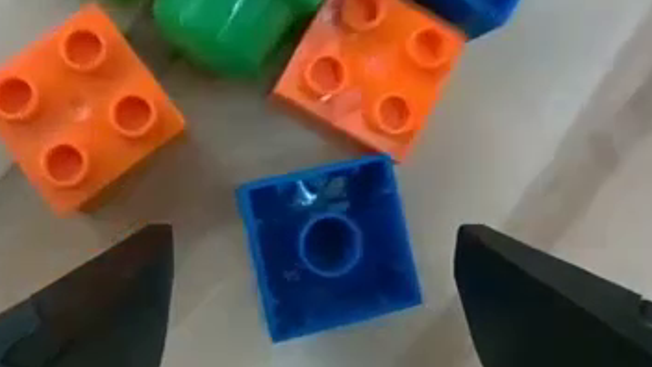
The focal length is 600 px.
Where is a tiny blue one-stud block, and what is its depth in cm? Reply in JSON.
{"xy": [321, 214], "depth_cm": 12.1}
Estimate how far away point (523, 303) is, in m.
0.08
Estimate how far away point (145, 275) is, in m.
0.09
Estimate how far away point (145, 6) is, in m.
0.14
